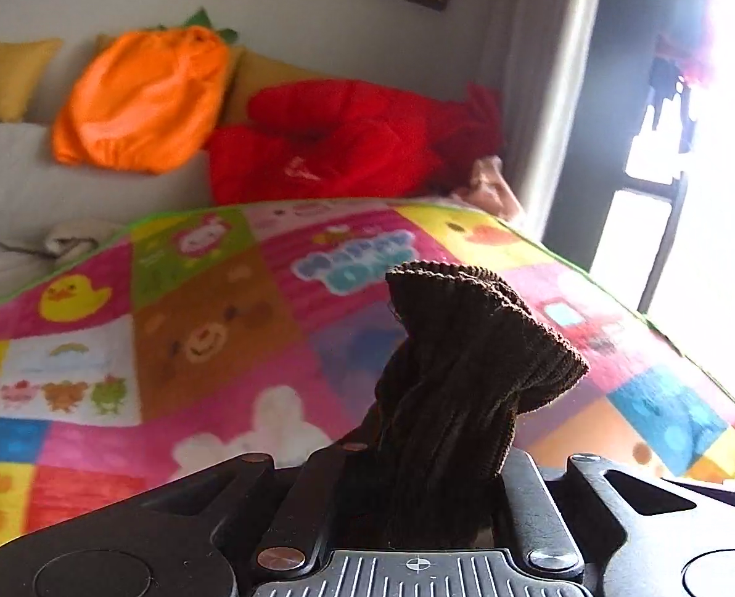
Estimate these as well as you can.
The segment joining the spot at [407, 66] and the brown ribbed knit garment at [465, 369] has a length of one thousand one hundred eighty millimetres.
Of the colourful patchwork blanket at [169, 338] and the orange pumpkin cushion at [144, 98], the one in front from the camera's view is the colourful patchwork blanket.
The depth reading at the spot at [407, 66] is one thousand ninety millimetres.
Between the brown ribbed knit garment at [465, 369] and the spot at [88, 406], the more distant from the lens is the spot at [88, 406].
